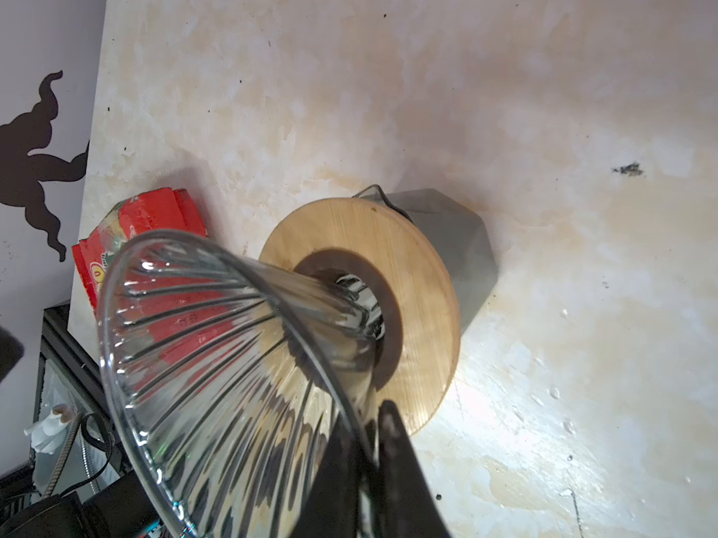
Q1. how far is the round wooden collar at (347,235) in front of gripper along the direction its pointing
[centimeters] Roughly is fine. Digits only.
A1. 6

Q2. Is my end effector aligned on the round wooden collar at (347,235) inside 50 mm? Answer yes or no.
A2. Yes

